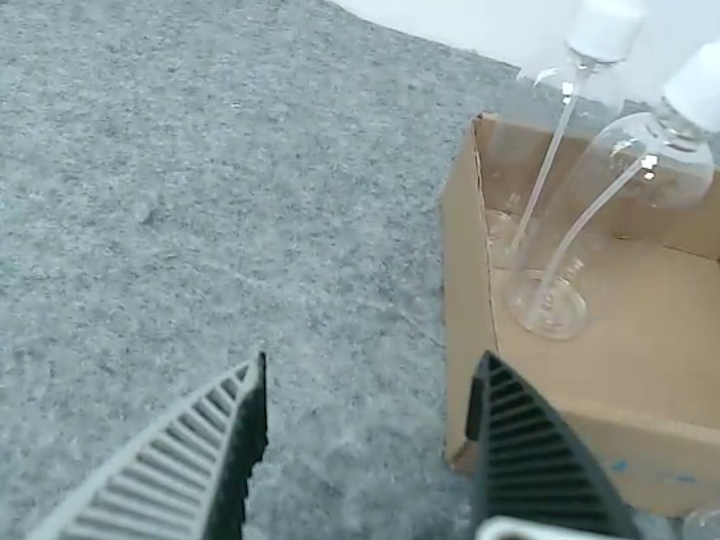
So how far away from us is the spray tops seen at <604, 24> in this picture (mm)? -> about 254 millimetres
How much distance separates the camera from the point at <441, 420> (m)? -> about 0.270 metres
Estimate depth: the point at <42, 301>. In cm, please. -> about 26.7 centimetres
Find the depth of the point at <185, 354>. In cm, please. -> about 25.9 centimetres
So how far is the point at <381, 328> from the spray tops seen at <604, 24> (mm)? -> about 164 millimetres
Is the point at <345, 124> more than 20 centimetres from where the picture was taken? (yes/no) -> yes
